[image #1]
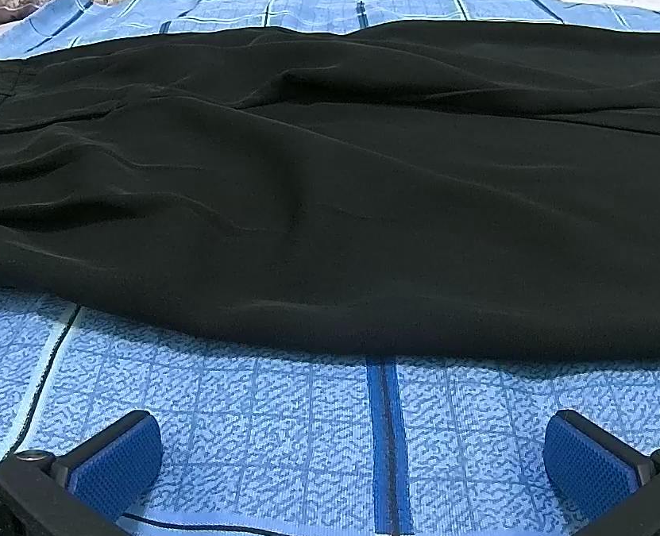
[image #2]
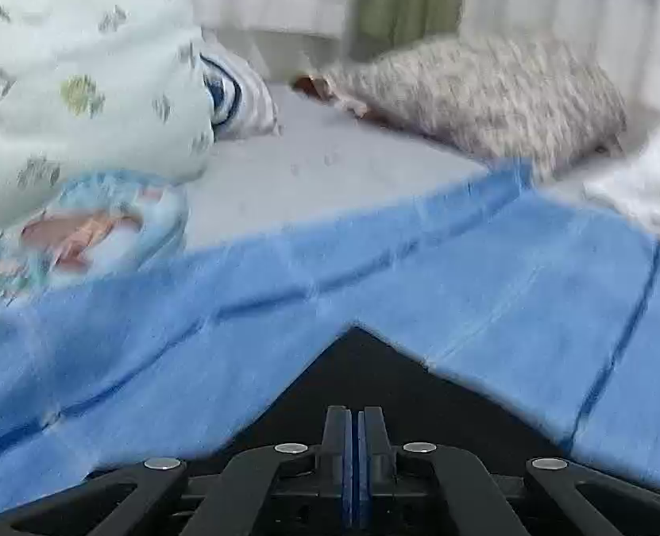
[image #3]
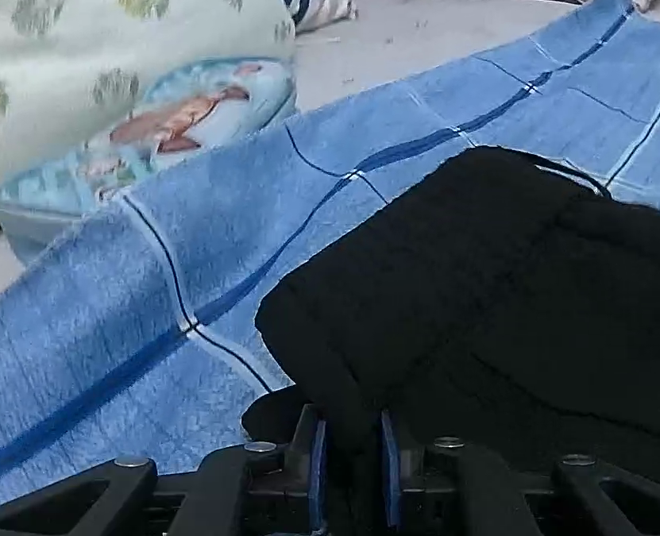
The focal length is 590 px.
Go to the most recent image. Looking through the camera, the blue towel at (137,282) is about 21.8 cm away.
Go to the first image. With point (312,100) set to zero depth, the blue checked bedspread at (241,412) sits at -18.6 cm.
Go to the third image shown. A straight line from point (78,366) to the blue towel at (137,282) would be 3.9 cm long.
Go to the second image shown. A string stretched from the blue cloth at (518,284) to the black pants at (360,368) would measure 20.7 cm.
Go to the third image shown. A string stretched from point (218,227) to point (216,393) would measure 8.0 cm.
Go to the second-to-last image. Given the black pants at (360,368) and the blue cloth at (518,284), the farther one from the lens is the blue cloth.
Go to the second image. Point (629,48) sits 133.4 cm from the camera.
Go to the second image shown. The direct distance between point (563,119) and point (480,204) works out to 44.1 cm.
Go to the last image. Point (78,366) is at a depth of 19.8 cm.
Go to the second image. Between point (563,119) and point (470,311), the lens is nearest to point (470,311).
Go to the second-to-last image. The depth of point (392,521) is 9.7 cm.
